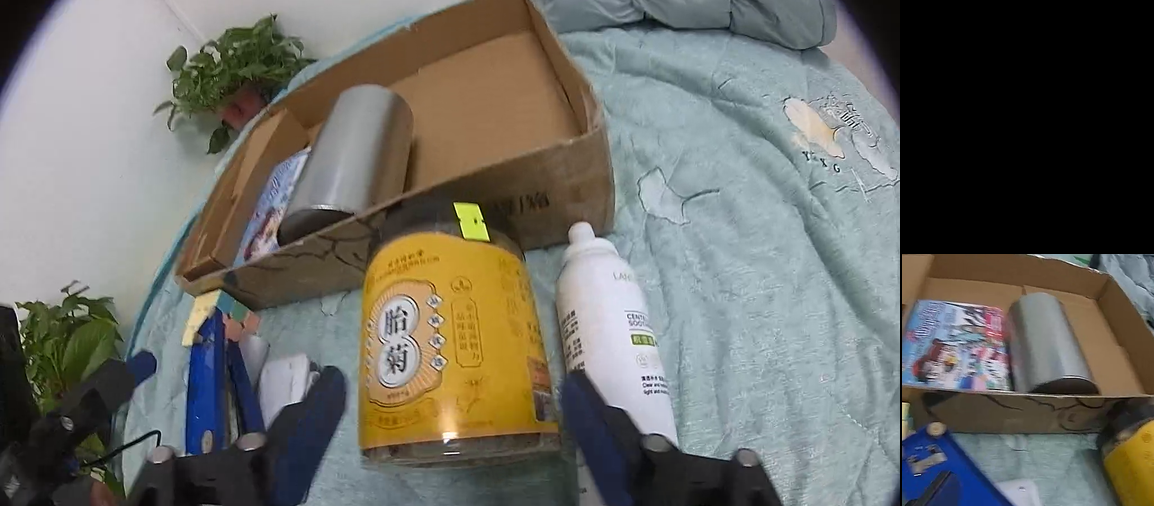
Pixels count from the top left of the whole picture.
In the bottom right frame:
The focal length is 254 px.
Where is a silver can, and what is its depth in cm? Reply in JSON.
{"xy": [1047, 346], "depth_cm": 25.5}
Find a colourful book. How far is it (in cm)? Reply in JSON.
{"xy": [956, 346], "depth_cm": 27.3}
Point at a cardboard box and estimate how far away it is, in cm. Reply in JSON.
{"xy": [1022, 412], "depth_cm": 24.1}
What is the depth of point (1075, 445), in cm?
29.0
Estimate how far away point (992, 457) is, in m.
0.242
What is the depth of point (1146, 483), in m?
0.213
